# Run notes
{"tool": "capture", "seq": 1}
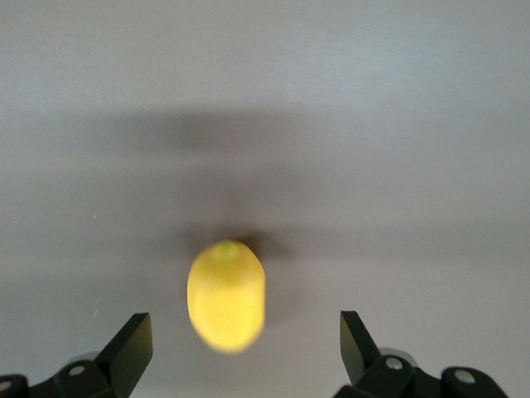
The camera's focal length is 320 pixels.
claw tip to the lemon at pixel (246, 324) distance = 8 cm
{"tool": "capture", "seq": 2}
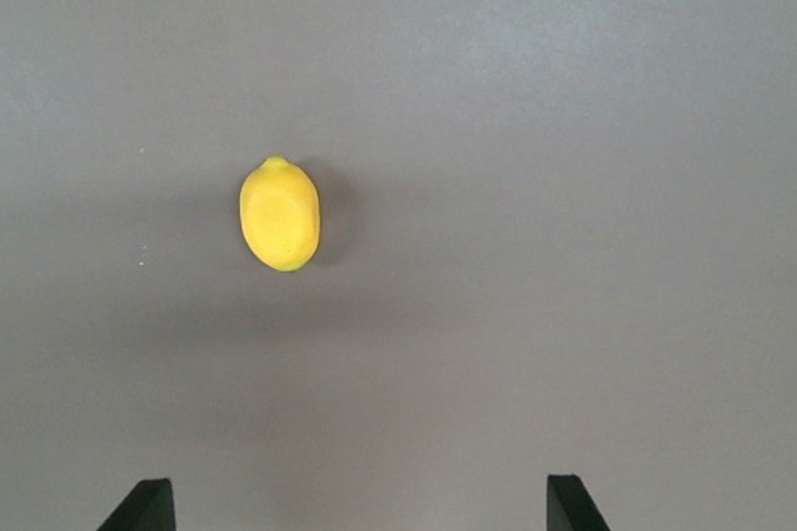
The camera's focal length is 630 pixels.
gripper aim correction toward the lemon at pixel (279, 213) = 8 cm left / 6 cm up
